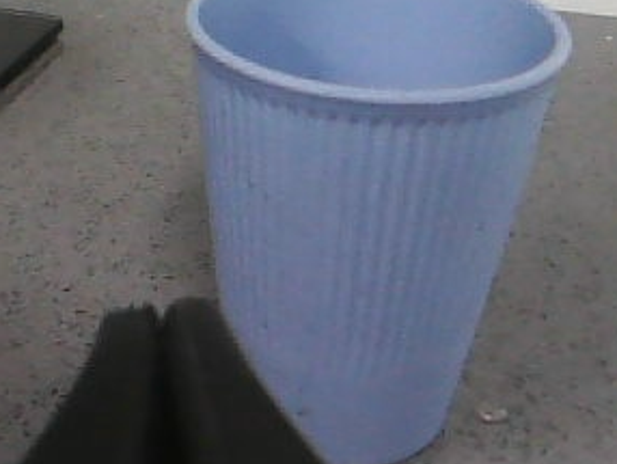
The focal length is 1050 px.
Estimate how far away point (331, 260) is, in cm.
22.2
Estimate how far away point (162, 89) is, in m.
0.453
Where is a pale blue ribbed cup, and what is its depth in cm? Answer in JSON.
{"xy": [376, 91], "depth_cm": 20.1}
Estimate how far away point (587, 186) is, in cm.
38.1
